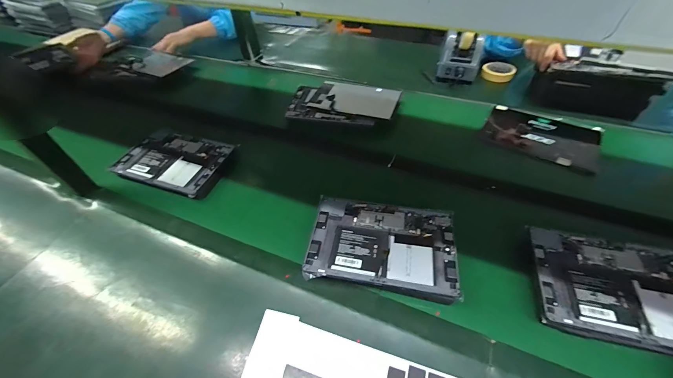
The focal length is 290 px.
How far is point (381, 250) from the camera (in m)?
0.51
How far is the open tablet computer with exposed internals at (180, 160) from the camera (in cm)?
68.9
